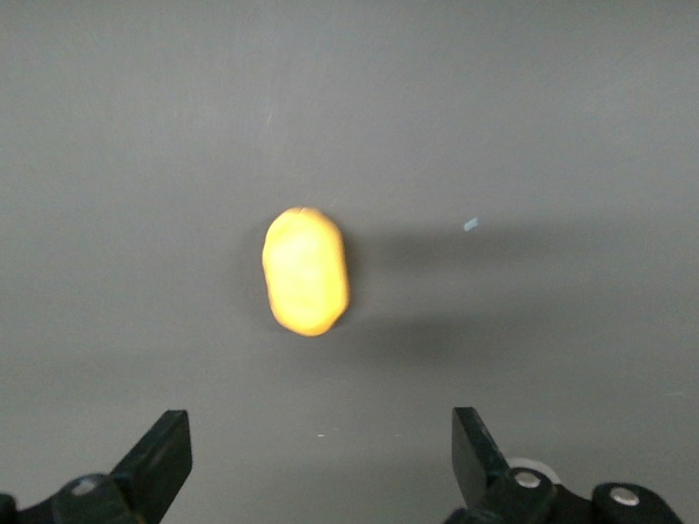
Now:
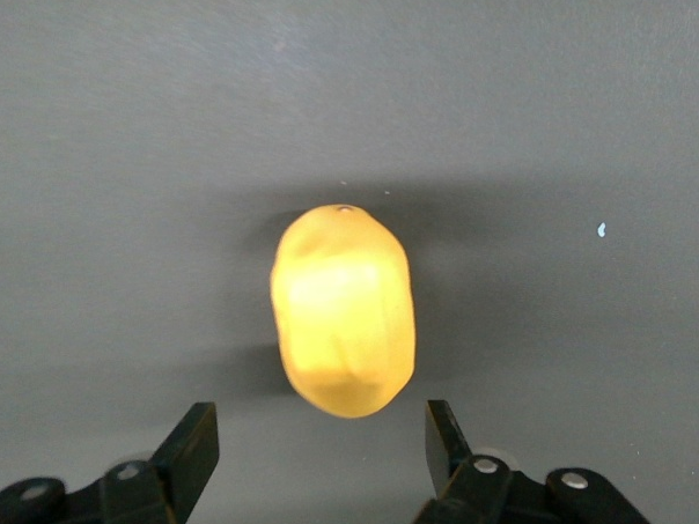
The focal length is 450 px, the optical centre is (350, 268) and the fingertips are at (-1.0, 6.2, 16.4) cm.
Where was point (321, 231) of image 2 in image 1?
[289, 221]
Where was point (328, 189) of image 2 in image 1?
[298, 200]
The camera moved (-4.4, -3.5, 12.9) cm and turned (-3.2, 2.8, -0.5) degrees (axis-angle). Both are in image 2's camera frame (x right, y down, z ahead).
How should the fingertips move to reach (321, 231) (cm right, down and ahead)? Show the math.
Match in image 1: (289, 221)
Lens distortion: small
Corrected for the turn = (289, 221) rotated by (3.2, -2.8, 0.5) degrees = (266, 194)
Shift in x = 266 - 321 = -55 px
Pixels from centre = 266 - 350 = -84 px
Depth = (focal length * move right - pixels from centre * move ahead) / shift = (450 * (-4.4) - (-84) * 12.9) / (-55) = (-1980 - (-1083.6)) / (-55) = -896.4 / (-55) = 16.3 cm
Right of the camera = (x - centre x) * depth / focal length = (321 - 350) * 16.3 / 450 = -1.1 cm
Down from the camera = (y - centre y) * depth / focal length = (231 - 268) * 16.3 / 450 = -1.3 cm
From the fingertips = (right, down, depth) - fingertips = (-1.1, -1.3, 16.3) - (-1.0, 6.2, 16.4) = (-0.1, -7.5, -0.1) cm
Between the fingers? no
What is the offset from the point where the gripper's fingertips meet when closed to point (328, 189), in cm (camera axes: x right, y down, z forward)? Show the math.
Match in image 1: (298, 200)
Lens distortion: small
Corrected for the turn = (298, 200) rotated by (3.2, -2.8, 0.5) degrees = (276, 173)
Shift in x = 276 - 328 = -52 px
Pixels from centre = 276 - 350 = -74 px
Depth = (focal length * move right - pixels from centre * move ahead) / shift = (450 * (-4.4) - (-74) * 12.9) / (-52) = (-1980 - (-954.6)) / (-52) = -1025.4 / (-52) = 19.7 cm
Right of the camera = (x - centre x) * depth / focal length = (328 - 350) * 19.7 / 450 = -1.0 cm
Down from the camera = (y - centre y) * depth / focal length = (189 - 268) * 19.7 / 450 = -3.5 cm
From the fingertips = (right, down, depth) - fingertips = (-1.0, -3.5, 19.7) - (-1.0, 6.2, 16.4) = (0.0, -9.7, 3.3) cm
Between the fingers? no
